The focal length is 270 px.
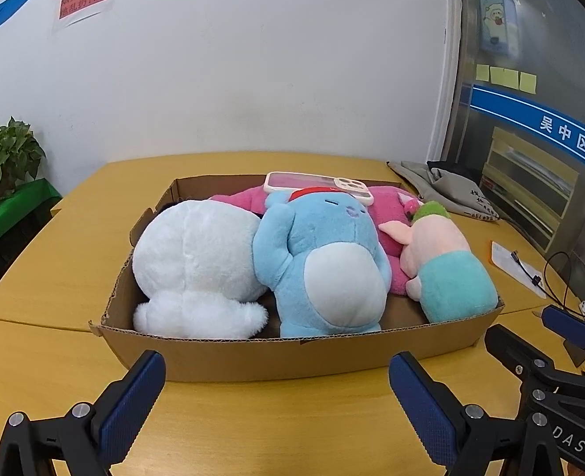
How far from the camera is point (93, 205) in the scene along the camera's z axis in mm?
552

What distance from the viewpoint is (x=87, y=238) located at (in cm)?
43.3

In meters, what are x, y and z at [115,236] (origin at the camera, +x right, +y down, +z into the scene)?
(-0.339, -0.013, 0.444)

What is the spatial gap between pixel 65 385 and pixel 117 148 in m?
0.936

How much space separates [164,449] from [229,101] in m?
0.961

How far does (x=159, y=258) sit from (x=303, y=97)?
2.769ft

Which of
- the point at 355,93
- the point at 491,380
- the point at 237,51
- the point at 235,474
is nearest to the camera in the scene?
the point at 235,474

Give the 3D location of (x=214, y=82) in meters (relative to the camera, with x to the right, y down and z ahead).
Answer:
(-0.255, -0.547, 0.800)

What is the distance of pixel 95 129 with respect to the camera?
2.569 feet

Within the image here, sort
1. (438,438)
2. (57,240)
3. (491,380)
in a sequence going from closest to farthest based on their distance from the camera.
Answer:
(438,438)
(491,380)
(57,240)

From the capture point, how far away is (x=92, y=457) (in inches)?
1.45

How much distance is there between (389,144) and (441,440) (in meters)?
1.107

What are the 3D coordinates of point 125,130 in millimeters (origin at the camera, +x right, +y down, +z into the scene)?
(-610, -425, 822)

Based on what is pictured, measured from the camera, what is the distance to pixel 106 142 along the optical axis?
2.707ft

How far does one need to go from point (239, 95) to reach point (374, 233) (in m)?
0.782

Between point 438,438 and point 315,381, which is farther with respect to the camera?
point 315,381

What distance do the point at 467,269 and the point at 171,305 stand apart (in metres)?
0.322

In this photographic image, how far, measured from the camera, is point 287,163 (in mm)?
855

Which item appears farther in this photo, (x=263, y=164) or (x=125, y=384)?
(x=263, y=164)

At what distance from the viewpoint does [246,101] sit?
85.8cm

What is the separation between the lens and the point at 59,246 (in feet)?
1.318

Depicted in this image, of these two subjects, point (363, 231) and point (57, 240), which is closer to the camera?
point (363, 231)

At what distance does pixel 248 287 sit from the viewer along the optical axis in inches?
10.34
